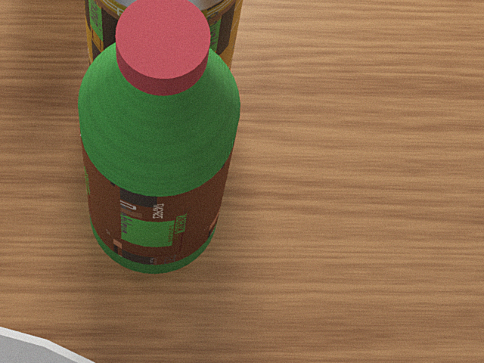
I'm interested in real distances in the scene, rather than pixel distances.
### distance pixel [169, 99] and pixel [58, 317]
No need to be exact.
0.17 metres.

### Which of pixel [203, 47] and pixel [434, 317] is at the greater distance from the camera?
Pixel [434, 317].

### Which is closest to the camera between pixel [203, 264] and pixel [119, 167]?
Pixel [119, 167].

